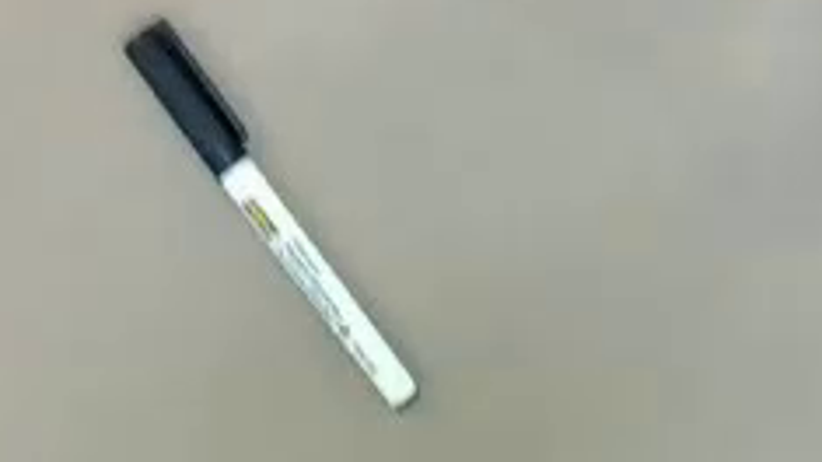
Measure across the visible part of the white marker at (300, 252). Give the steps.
True span ≈ 13.9 cm
Endpoints: (140, 29), (409, 405)
Span in the image = √((409 − 140)² + (405 − 29)²) = 462 px
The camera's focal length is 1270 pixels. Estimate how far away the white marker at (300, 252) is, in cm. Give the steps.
Distance = focal length × true span ÷ span in the image = 1270 × 13.9 ÷ 462 = 38.2 cm
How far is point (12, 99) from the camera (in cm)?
38.0
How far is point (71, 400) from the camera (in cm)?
39.4
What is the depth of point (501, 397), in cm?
39.0
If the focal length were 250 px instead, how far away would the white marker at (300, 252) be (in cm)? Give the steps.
Distance = focal length × true span ÷ span in the image = 250 × 13.9 ÷ 462 = 7.5 cm
